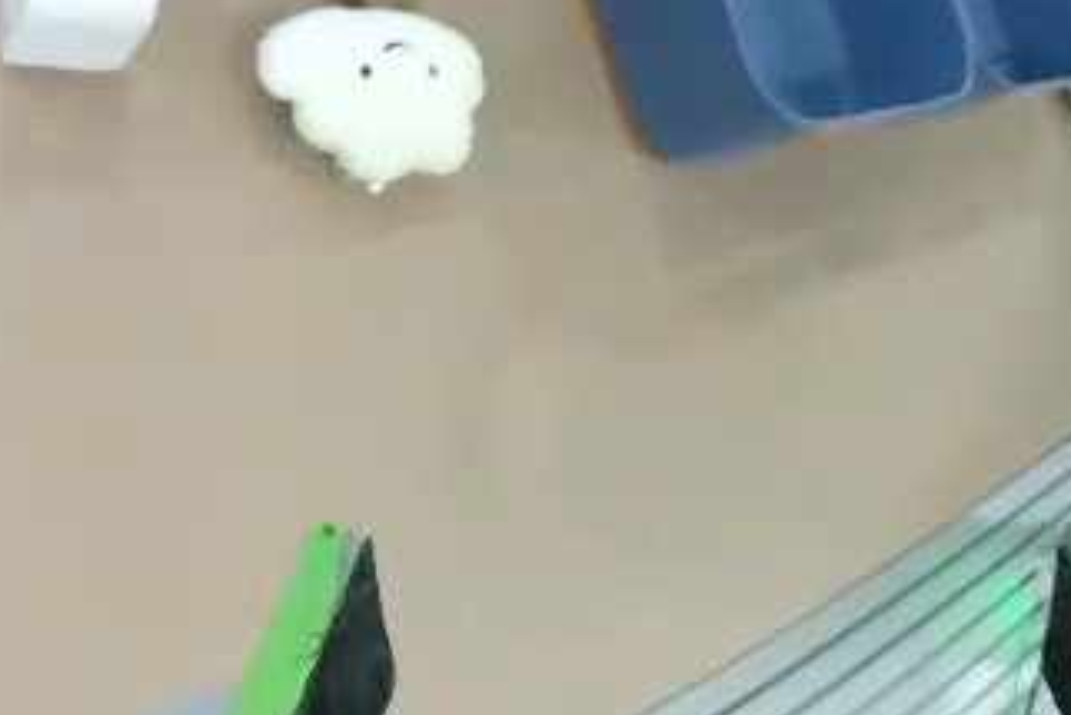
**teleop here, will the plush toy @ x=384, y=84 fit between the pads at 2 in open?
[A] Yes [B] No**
[B]

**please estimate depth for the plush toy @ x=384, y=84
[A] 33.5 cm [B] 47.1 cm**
[B]

